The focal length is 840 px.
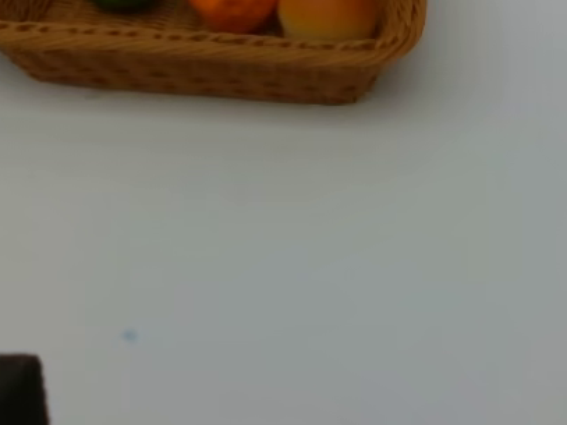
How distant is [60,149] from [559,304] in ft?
0.927

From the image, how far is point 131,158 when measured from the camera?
0.476 m

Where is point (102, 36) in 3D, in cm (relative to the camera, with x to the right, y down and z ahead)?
(-9.8, -9.5, 45.5)

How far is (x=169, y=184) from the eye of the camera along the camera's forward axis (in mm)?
461

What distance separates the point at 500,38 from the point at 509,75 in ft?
0.126

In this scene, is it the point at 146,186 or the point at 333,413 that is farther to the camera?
the point at 146,186

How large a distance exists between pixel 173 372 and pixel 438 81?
244 mm

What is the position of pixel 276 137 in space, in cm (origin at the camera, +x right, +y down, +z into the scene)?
(-0.4, -4.3, 48.3)

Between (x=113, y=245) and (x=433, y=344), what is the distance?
0.554 feet

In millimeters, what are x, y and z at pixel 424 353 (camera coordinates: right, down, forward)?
(64, 64, 385)

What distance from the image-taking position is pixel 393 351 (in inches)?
15.20

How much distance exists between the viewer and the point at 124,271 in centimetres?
42.3

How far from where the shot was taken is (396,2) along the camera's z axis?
19.51 inches

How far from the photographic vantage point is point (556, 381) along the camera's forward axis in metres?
0.373

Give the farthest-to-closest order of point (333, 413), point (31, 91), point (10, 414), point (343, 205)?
point (31, 91), point (343, 205), point (333, 413), point (10, 414)

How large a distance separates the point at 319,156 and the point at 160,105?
105 mm

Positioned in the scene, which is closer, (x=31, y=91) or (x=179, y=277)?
(x=179, y=277)

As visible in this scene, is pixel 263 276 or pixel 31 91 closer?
pixel 263 276

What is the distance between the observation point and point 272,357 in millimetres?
388

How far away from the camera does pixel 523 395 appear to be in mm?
369

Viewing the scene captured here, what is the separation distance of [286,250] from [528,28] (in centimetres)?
24.0

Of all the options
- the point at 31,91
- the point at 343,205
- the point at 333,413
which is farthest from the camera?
the point at 31,91

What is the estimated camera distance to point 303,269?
0.419 metres
